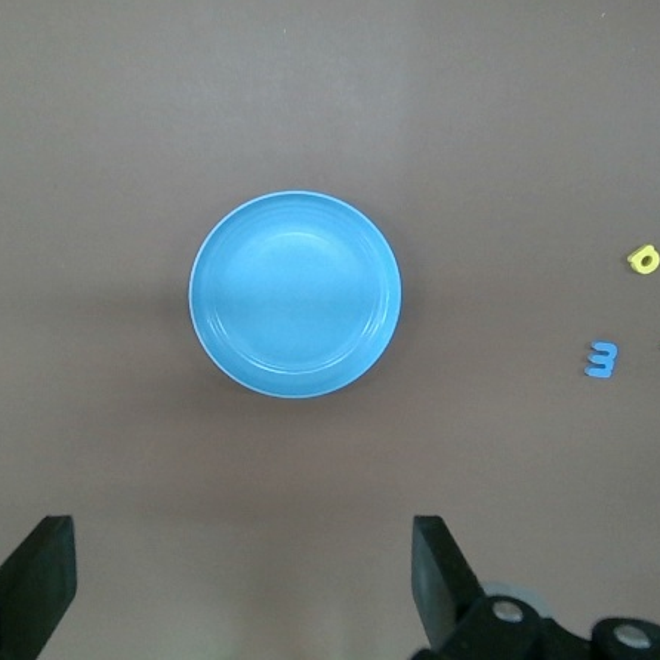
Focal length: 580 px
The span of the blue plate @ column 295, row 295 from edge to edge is 19.8 centimeters.
